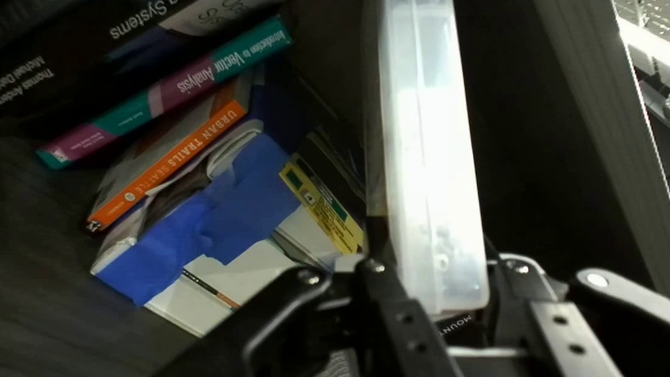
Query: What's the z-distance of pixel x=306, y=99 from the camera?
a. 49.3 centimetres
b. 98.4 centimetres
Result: a
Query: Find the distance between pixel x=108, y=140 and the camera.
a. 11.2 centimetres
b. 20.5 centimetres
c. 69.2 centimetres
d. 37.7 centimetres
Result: d
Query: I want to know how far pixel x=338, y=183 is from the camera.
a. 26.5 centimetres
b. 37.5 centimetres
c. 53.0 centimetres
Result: b
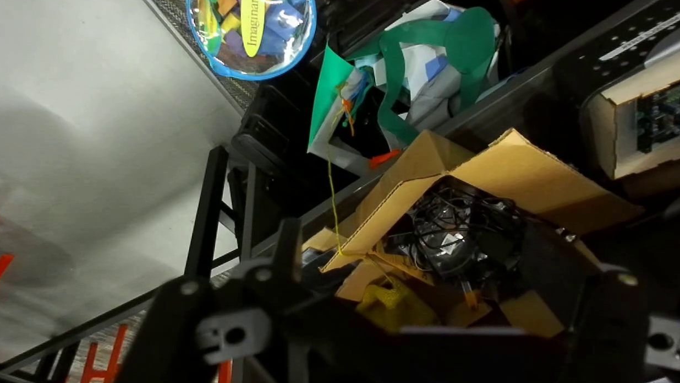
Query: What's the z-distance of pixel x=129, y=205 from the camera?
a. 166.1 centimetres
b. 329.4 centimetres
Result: a
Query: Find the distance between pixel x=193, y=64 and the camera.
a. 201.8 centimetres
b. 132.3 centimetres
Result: b
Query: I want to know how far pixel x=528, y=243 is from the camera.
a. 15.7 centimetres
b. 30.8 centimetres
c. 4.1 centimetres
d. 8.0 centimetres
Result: a
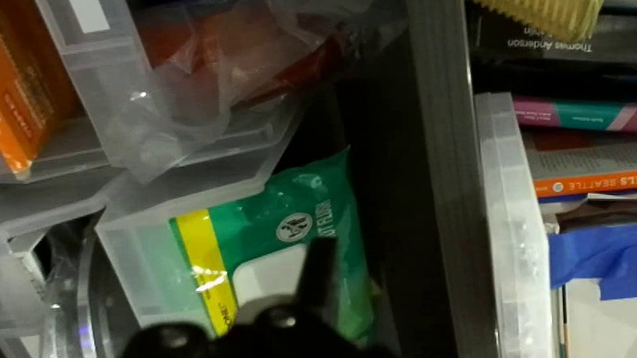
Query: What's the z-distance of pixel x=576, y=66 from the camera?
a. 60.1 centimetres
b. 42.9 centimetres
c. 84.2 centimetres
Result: b
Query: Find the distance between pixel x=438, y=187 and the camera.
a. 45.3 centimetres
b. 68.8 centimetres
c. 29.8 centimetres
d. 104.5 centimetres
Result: c
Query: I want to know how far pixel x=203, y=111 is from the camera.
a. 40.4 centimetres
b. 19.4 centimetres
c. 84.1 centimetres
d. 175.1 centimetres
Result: a
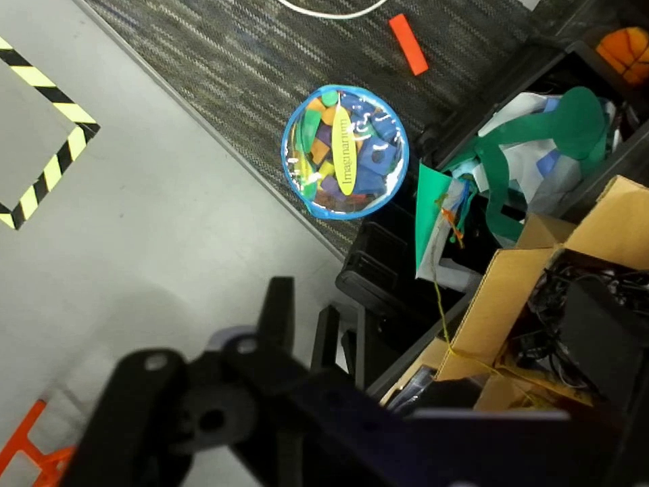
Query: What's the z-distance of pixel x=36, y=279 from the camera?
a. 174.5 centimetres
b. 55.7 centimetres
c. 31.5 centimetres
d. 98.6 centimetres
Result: a
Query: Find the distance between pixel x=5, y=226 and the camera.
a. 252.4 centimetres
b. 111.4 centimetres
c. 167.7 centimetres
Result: c
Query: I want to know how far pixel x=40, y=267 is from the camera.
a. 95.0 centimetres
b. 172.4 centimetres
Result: b
